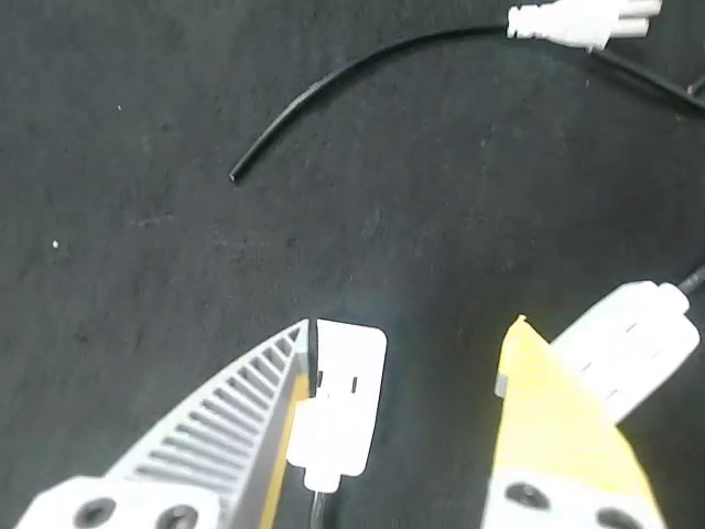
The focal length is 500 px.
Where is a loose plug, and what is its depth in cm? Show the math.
Position in the image: (584, 20)
Endpoints: (508, 25), (649, 25)
Span in the image = 649 - 508 = 141 px
Actual span ≈ 5.3 cm
Depth = focal length × actual span / span in the image = 500 × 5.3 / 141 = 18.8 cm
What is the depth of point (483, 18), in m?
0.200
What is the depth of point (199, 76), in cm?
19.6
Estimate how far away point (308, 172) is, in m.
0.194
